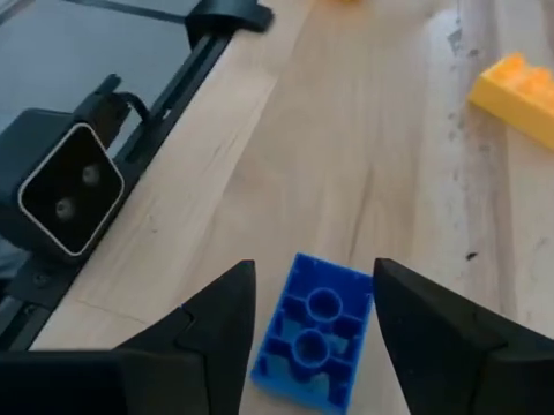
Q1. Work out how far the surface at (4, 185) is from the camera's viewpoint. A rough figure will do.
A1. Approx. 12 cm

Q2. Depth to the brick at (313, 332), please. A rough figure will do.
A2. Approx. 13 cm

Q3. I want to know how far the surface at (150, 321) is from the camera. A rough figure will do.
A3. Approx. 15 cm

Q4. How much larger is the depth of the surface at (103, 31) than that of the surface at (432, 338)? A rough figure will do.
A4. Approx. 152 cm

